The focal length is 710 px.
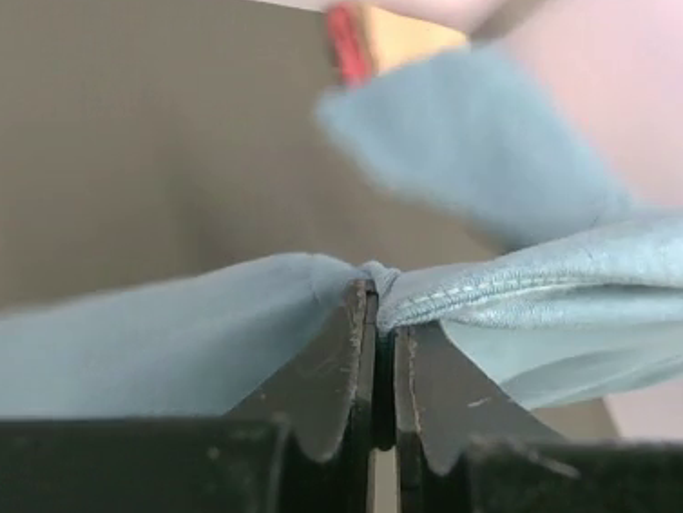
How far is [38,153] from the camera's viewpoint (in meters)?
0.642

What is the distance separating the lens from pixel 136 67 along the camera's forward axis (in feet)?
2.420

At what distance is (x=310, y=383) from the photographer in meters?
0.092

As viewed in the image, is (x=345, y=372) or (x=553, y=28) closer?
(x=345, y=372)

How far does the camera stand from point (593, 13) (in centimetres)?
94.9

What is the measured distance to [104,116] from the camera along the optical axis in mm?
694

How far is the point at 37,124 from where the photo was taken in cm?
65.3

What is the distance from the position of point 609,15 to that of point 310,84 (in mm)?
427

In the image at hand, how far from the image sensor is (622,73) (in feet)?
3.042

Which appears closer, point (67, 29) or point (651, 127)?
point (67, 29)

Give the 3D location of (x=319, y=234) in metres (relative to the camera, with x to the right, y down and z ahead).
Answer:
(-0.023, -0.025, 0.778)

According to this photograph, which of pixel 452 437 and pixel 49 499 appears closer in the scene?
pixel 49 499

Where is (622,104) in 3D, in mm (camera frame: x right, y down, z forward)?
(383, -207, 932)

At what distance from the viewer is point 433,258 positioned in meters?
0.858

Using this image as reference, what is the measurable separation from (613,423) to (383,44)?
58.0 cm

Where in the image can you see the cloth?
[607,269]

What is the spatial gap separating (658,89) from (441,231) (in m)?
0.343

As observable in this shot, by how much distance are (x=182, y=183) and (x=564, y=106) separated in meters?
0.584
